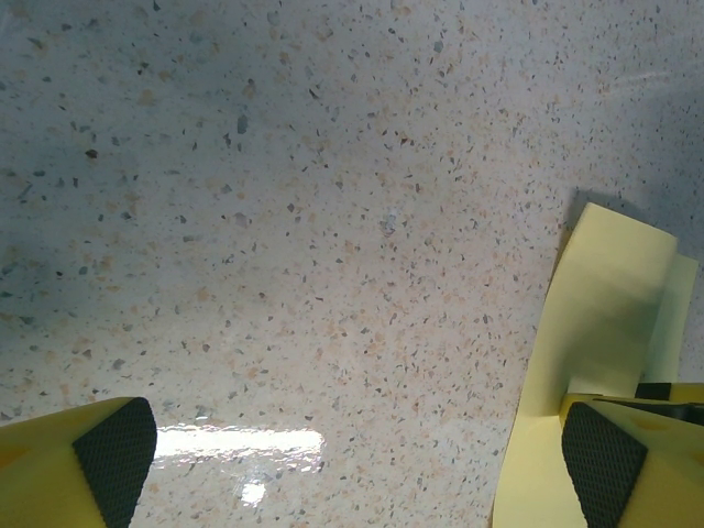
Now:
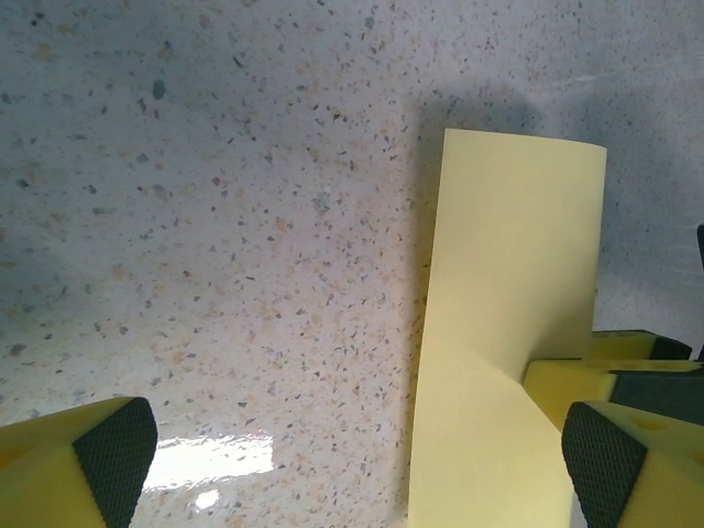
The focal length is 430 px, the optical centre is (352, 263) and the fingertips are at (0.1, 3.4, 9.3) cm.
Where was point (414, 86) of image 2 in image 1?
[480, 106]
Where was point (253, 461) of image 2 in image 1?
[317, 472]
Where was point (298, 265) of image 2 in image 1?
[364, 286]
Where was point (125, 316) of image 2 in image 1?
[208, 334]
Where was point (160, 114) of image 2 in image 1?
[242, 147]
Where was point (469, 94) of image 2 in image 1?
[535, 110]
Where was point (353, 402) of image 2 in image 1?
[412, 418]
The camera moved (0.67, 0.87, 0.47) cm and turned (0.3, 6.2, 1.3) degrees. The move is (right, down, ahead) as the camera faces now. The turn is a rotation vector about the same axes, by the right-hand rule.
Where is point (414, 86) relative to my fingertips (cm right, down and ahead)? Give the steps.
Match in image 1: (480, 106)
Lens distortion: small
With the camera's turn undone = (480, 106) rotated by (-0.3, -6.2, -1.3) degrees = (427, 110)
Disparity in y = 110 - 86 = 24 px
Pixels from centre = 110 - 263 = -153 px
Depth = (focal length * move down - pixels from centre * move ahead) / disparity = (430 * 0.87 - (-153) * 0.47) / 24 = (374.1 - (-71.91)) / 24 = 446.01 / 24 = 18.6 cm
Right of the camera = (x - centre x) * depth / focal length = (414 - 352) * 18.6 / 430 = 2.7 cm
Down from the camera = (y - centre y) * depth / focal length = (86 - 263) * 18.6 / 430 = -7.7 cm
From the fingertips = (right, down, depth) - fingertips = (2.7, -7.7, 18.6) - (0.1, 3.4, 9.3) = (2.6, -11.1, 9.3) cm
Would closing now pinch that exact spot? no
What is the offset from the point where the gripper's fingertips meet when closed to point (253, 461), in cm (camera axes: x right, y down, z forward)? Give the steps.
Match in image 1: (317, 472)
Lens distortion: small
With the camera's turn undone = (317, 472) rotated by (-0.3, -6.2, -1.3) degrees = (274, 479)
Disparity in x = 274 - 253 = 21 px
Pixels from centre = 274 - 352 = -78 px
Depth = (focal length * move right - pixels from centre * move ahead) / disparity = (430 * 0.67 - (-78) * 0.47) / 21 = (288.1 - (-36.66)) / 21 = 324.76 / 21 = 15.5 cm
Right of the camera = (x - centre x) * depth / focal length = (253 - 352) * 15.5 / 430 = -3.6 cm
Down from the camera = (y - centre y) * depth / focal length = (461 - 263) * 15.5 / 430 = 7.1 cm
From the fingertips = (right, down, depth) - fingertips = (-3.6, 7.1, 15.5) - (0.1, 3.4, 9.3) = (-3.7, 3.7, 6.2) cm
Would closing now pinch that exact spot? no
